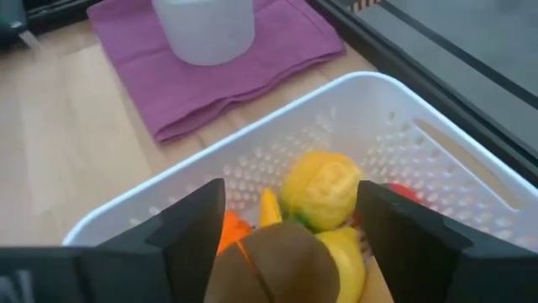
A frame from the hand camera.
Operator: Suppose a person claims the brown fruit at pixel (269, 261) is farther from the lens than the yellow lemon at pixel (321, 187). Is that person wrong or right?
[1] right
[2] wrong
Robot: [2]
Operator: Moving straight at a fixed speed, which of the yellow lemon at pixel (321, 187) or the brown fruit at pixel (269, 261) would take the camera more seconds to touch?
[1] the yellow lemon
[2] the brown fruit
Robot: [1]
